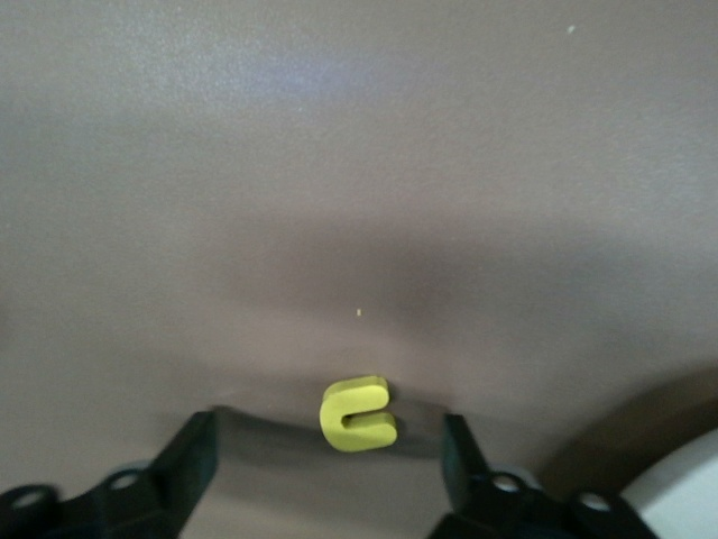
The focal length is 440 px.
How far into the scene is the spot at [689, 377], counting from the camera?
(A) 14.6 centimeters (B) 28.8 centimeters (C) 3.7 centimeters (D) 7.4 centimeters
(A) 14.6 centimeters
Along the viewing direction, how far away is the spot at [60, 171]?
(A) 13.5 centimeters (B) 49.9 centimeters (C) 25.9 centimeters (D) 95.8 centimeters
(A) 13.5 centimeters
Give the depth of the spot at [140, 118] relative to the camera.
(A) 3.7 centimeters (B) 8.6 centimeters (C) 13.1 centimeters (D) 5.6 centimeters
(C) 13.1 centimeters
Guess how far the spot at [675, 464] is from the lens.
(A) 18.6 centimeters (B) 12.9 centimeters (C) 9.0 centimeters (D) 26.7 centimeters
(B) 12.9 centimeters
